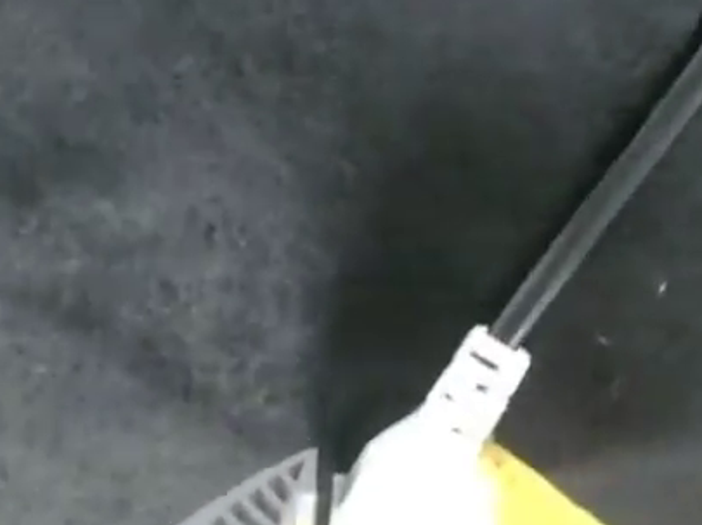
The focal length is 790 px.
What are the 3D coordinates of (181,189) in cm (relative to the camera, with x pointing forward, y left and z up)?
(10.6, 2.3, 1.0)

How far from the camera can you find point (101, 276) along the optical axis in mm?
112

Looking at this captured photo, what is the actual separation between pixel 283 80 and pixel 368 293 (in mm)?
32

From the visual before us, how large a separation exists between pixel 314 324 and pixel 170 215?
2.5cm

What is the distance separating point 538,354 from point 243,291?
0.147 ft

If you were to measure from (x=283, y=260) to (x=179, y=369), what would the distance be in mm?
24

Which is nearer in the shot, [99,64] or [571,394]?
[99,64]

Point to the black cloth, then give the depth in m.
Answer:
(47,146), 0.104 m

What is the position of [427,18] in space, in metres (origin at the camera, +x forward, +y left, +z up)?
(0.096, -0.009, 0.029)

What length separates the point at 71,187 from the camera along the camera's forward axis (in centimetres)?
10.6

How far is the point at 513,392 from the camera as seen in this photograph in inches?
4.70

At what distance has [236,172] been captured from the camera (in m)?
0.105

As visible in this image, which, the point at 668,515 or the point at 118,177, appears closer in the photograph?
the point at 118,177

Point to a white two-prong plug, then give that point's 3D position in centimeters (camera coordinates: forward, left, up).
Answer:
[420,492], at (11.1, -1.0, -3.3)

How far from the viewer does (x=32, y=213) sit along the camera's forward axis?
108 millimetres

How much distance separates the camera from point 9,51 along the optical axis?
3.89 inches

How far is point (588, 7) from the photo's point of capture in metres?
0.096

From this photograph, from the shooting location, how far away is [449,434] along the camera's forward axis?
4.37 inches
